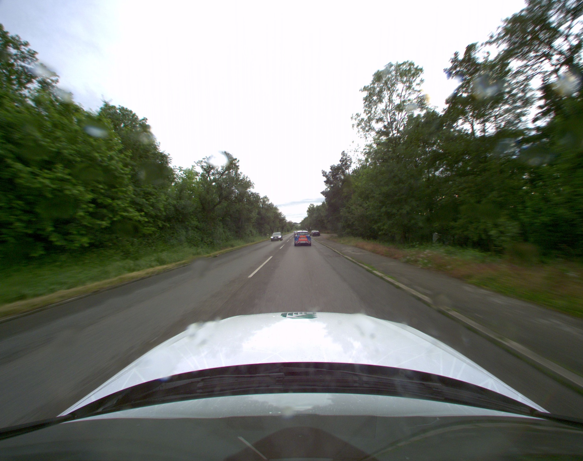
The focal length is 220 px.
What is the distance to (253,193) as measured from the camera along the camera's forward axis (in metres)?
36.0

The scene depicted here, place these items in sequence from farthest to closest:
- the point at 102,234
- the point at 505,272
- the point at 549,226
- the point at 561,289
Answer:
the point at 102,234, the point at 549,226, the point at 505,272, the point at 561,289

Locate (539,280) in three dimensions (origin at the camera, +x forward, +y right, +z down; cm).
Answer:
(441, 494, 103)

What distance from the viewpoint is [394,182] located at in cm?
1425

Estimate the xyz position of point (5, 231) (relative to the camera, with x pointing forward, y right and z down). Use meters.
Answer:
(7.99, -10.65, 0.10)

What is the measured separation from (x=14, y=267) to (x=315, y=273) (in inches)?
438

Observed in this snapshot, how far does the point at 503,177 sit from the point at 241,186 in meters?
19.5

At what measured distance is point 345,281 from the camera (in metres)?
6.60

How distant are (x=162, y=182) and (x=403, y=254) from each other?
16277mm

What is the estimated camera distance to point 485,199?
35.9 ft

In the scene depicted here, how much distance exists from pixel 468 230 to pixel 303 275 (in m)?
9.05

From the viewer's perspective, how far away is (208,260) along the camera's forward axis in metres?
12.8

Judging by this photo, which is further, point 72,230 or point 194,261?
point 194,261

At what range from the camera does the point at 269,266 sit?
9412 millimetres

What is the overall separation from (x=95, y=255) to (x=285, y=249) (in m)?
11.8

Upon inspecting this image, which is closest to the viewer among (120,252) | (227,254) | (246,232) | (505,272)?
(505,272)

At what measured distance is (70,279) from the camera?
7.42 m

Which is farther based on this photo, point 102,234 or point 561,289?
point 102,234

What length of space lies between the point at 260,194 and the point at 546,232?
3299cm

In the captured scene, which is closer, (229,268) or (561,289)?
(561,289)

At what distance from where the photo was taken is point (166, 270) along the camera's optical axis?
32.4 ft

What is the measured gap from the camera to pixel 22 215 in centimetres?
816

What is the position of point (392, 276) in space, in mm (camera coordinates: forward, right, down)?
(6777, 3018, 1440)
